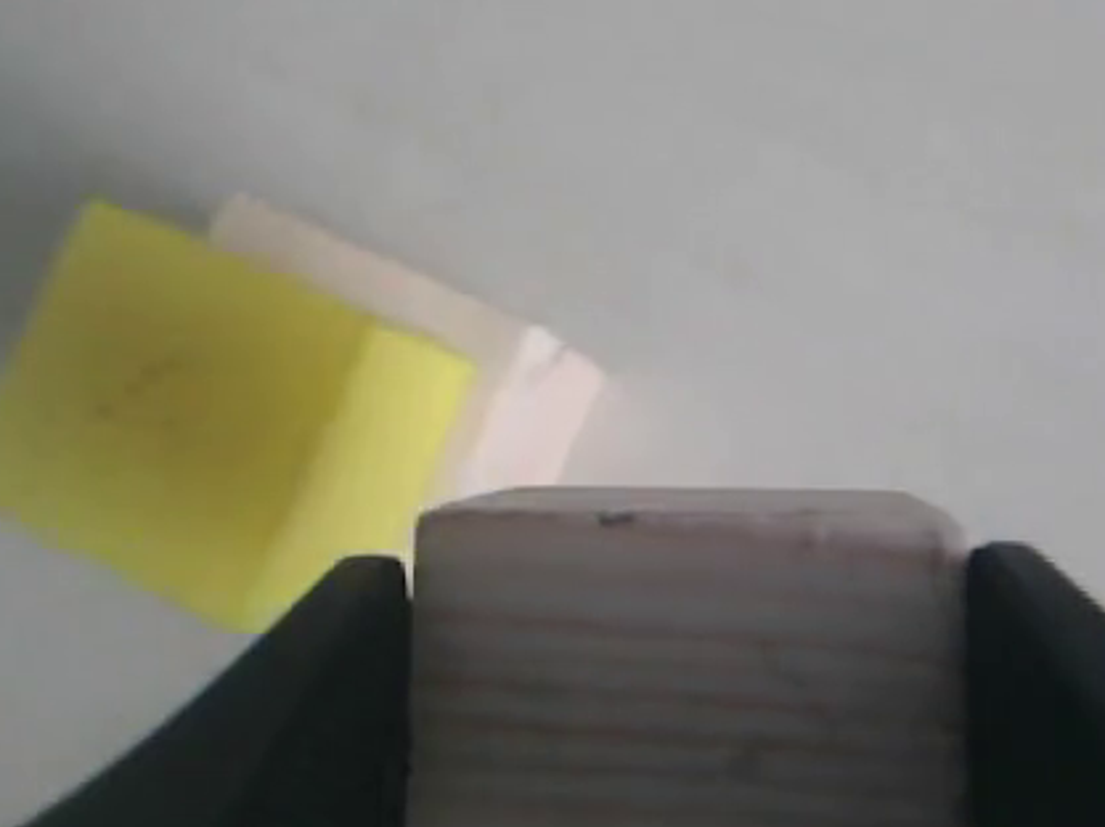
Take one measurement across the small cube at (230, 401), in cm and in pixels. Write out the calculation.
Real size ≈ 5.7 cm
Endpoints: (144, 585), (288, 278)
Apparent size = √((288 − 144)² + (585 − 278)²) = 339 px
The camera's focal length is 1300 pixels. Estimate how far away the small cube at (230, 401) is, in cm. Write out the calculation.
Distance = focal length × real size / apparent size = 1300 × 5.7 / 339 = 21.9 cm
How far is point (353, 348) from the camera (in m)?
0.224
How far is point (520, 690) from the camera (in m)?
0.107
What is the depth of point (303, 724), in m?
0.088
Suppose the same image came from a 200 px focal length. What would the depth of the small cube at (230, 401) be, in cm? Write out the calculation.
Distance = focal length × real size / apparent size = 200 × 5.7 / 339 = 3.4 cm
